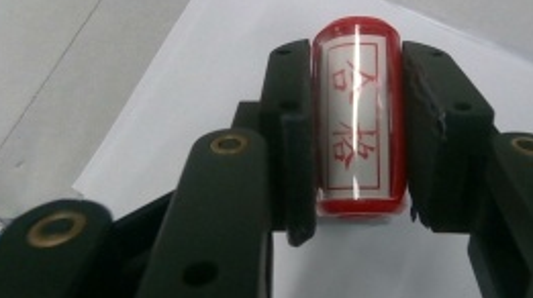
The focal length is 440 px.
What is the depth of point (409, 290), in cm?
12.8
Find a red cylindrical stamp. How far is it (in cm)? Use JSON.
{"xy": [356, 45], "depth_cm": 10.8}
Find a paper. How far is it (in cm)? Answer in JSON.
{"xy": [376, 294], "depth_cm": 12.8}
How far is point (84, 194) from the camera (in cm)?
13.4
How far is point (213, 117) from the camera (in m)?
0.140
